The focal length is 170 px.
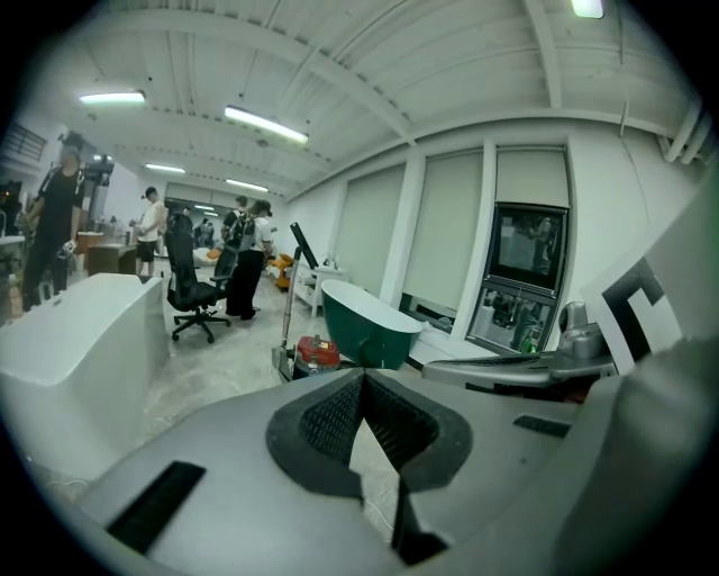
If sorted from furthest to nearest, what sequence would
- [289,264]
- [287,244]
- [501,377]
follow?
[287,244], [289,264], [501,377]

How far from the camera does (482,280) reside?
150.0 cm

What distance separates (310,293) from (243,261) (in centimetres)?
115.8

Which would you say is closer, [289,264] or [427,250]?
[427,250]

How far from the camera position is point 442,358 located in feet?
4.980

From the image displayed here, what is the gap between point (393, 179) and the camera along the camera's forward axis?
237.2 centimetres

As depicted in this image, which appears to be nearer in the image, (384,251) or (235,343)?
(235,343)

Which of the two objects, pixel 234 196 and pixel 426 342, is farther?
pixel 234 196

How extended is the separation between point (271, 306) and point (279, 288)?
127.8 cm

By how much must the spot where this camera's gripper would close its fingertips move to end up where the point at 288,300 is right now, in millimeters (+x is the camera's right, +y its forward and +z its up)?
(-439, 827, -39)

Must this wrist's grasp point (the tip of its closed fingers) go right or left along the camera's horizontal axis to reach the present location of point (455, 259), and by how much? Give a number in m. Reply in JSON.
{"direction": "right", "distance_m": 0.993}

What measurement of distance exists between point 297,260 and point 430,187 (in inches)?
76.24

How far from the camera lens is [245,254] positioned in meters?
1.745

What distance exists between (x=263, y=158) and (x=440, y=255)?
423.2 cm

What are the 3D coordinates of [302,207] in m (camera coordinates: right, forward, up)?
(-1.747, 4.583, 2.279)

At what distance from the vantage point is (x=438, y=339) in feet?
5.175

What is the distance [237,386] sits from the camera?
3.095ft

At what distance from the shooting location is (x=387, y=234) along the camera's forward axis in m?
2.424

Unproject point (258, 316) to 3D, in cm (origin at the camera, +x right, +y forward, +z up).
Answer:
(-144.7, 214.5, -44.3)

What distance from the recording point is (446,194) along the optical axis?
174.9 centimetres

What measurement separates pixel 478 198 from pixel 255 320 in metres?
3.025

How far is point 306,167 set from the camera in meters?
3.403

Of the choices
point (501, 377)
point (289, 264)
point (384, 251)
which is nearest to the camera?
point (501, 377)

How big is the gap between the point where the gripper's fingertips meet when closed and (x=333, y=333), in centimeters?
177.1

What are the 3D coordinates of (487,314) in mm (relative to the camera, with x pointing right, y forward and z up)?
(1271, 1494, -300)

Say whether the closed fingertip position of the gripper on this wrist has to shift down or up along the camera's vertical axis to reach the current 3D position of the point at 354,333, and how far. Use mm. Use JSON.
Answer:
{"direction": "down", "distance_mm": 417}

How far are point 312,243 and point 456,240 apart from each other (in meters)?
3.126
